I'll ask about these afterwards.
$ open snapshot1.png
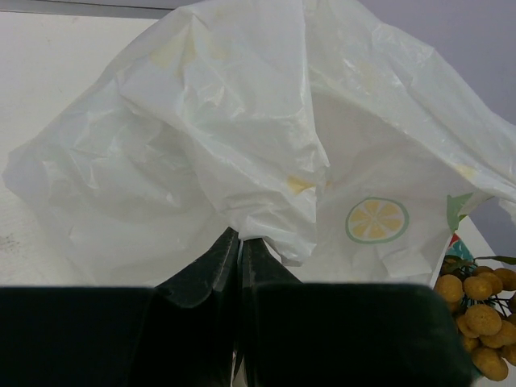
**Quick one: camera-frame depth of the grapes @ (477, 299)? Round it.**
Approximately 0.32 m.

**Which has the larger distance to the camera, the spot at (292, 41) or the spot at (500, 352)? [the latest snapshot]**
The spot at (500, 352), I'd say.

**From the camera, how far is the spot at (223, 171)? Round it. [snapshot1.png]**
It's 0.12 m away.

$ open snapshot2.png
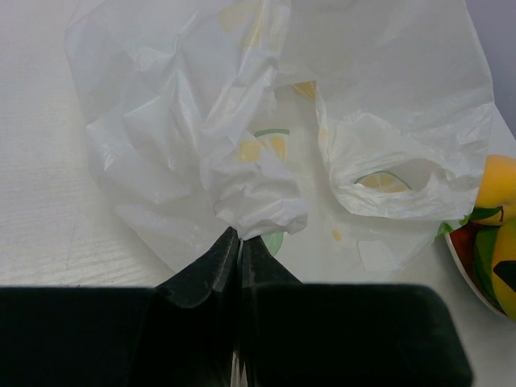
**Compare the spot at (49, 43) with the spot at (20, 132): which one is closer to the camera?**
I'd say the spot at (20, 132).

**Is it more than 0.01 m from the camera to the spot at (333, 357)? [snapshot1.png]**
yes

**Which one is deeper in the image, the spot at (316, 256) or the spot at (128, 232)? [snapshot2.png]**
The spot at (316, 256) is farther.

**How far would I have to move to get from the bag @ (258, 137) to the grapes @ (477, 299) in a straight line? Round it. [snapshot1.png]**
Best guess: 0.33 m.

